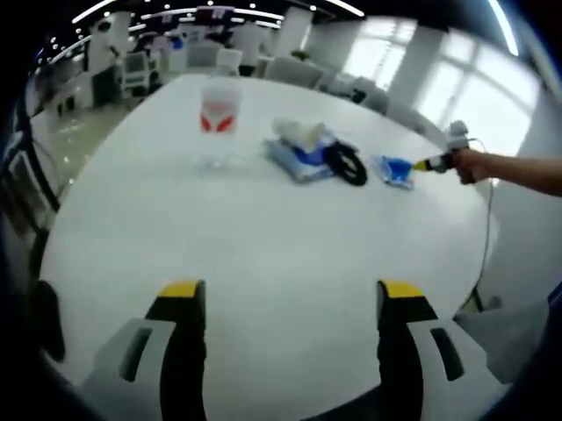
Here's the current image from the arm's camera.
I'd like to know which is nearer the camera: the spot at (175,314) or the spot at (368,63).

spot at (175,314)

I'd like to know which is nearer the camera: the spot at (393,268) or the spot at (386,138).

spot at (393,268)

I'd like to know which is nearer the camera: the spot at (394,110) or the spot at (293,303).

spot at (293,303)

Find the depth of the spot at (131,242). Measure in cm. Just the number.

15.3

